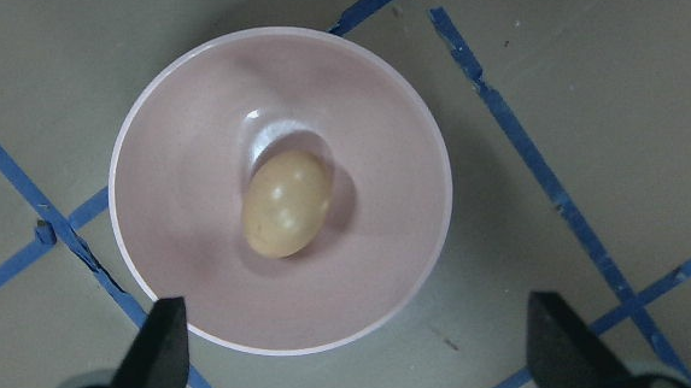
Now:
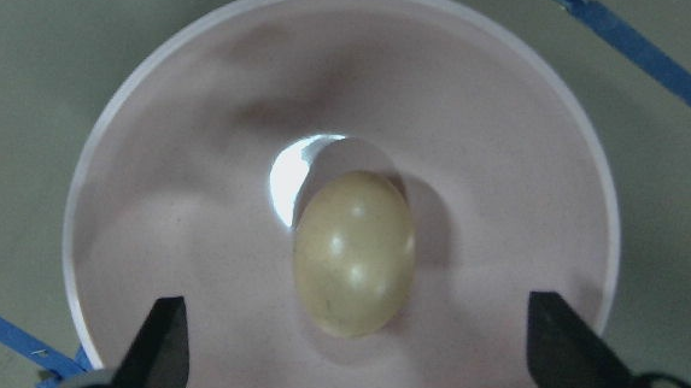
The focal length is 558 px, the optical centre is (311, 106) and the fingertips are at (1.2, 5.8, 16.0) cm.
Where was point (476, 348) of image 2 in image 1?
[345, 285]
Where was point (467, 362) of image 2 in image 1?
[337, 291]
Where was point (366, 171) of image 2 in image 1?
[311, 153]
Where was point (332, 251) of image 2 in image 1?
[273, 196]
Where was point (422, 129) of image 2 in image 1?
[357, 137]
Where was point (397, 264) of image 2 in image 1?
[312, 216]
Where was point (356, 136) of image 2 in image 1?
[312, 129]
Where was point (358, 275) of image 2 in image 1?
[284, 216]
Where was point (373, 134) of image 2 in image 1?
[324, 131]
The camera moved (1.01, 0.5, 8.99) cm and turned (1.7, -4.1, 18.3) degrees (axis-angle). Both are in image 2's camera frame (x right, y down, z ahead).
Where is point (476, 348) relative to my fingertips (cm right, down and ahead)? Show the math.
Match in image 1: (345, 285)
Lens distortion: small
Corrected for the turn = (345, 285) rotated by (-1.7, 4.1, -18.3) degrees = (444, 279)
Shift in y = 279 - 348 = -69 px
Pixels from centre = 279 - 106 = 173 px
Depth = (focal length * move down - pixels from centre * move ahead) / shift = (558 * 0.5 - 173 * 8.99) / (-69) = (279 - 1555.27) / (-69) = -1276.27 / (-69) = 18.5 cm
Right of the camera = (x - centre x) * depth / focal length = (476 - 311) * 18.5 / 558 = 5.5 cm
Down from the camera = (y - centre y) * depth / focal length = (348 - 106) * 18.5 / 558 = 8.0 cm
Offset = (right, down, depth) - fingertips = (5.5, 8.0, 18.5) - (1.2, 5.8, 16.0) = (4.3, 2.2, 2.5) cm
Between the fingers? no
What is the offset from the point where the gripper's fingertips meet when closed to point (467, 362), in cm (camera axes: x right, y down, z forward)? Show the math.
Match in image 1: (337, 291)
Lens distortion: small
Corrected for the turn = (337, 291) rotated by (-1.7, 4.1, -18.3) degrees = (438, 287)
Shift in y = 287 - 362 = -75 px
Pixels from centre = 287 - 106 = 181 px
Depth = (focal length * move down - pixels from centre * move ahead) / shift = (558 * 0.5 - 181 * 8.99) / (-75) = (279 - 1627.19) / (-75) = -1348.19 / (-75) = 18.0 cm
Right of the camera = (x - centre x) * depth / focal length = (467 - 311) * 18.0 / 558 = 5.0 cm
Down from the camera = (y - centre y) * depth / focal length = (362 - 106) * 18.0 / 558 = 8.3 cm
Offset = (right, down, depth) - fingertips = (5.0, 8.3, 18.0) - (1.2, 5.8, 16.0) = (3.8, 2.5, 2.0) cm
Between the fingers? no
